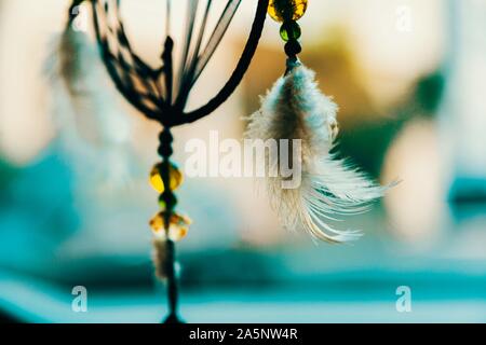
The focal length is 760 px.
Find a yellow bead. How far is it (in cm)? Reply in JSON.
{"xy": [173, 228], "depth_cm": 19.5}
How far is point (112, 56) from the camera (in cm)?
19.9
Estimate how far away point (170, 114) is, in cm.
19.5
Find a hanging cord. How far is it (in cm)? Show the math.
Pixel: (170, 211)
Endpoints: (165, 127), (174, 321)
Apparent size = √((174 − 165)² + (321 − 127)²) = 194 px
Actual size ≈ 5.0 cm
Depth = focal length × actual size ÷ apparent size = 760 × 5.0 ÷ 194 = 19.6 cm
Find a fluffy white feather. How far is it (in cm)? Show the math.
Pixel: (315, 159)
Endpoints: (283, 77), (339, 240)
Apparent size = √((339 − 283)² + (240 − 77)²) = 172 px
Actual size ≈ 4.5 cm
Depth = focal length × actual size ÷ apparent size = 760 × 4.5 ÷ 172 = 19.9 cm
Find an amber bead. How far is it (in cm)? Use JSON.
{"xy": [173, 178], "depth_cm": 19.5}
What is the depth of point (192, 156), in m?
0.24
